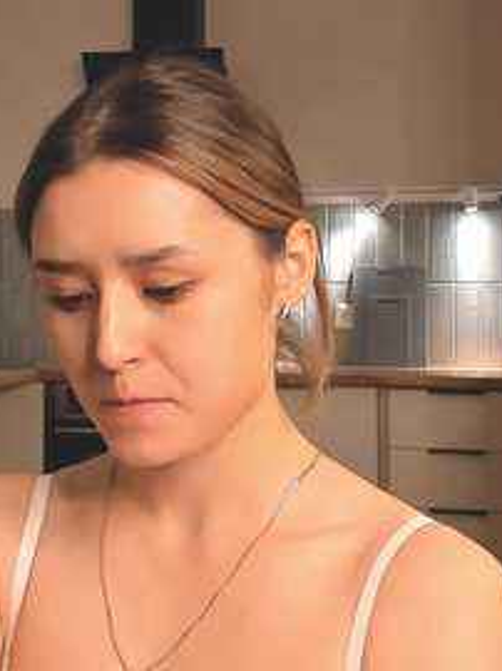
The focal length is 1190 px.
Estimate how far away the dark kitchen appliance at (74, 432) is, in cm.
430.1
